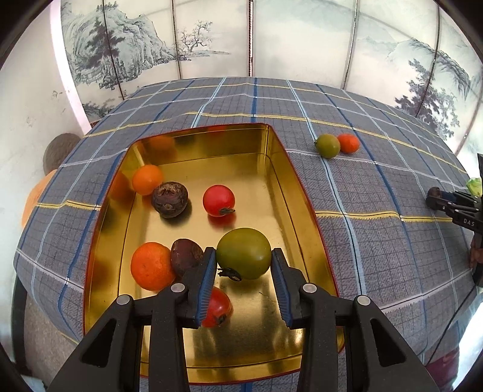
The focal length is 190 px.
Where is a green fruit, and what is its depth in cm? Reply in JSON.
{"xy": [244, 253], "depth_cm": 10.5}
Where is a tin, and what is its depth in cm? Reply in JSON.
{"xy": [290, 184], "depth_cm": 17.1}
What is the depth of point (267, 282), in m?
0.15
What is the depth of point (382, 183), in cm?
21.7
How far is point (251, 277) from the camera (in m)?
0.11
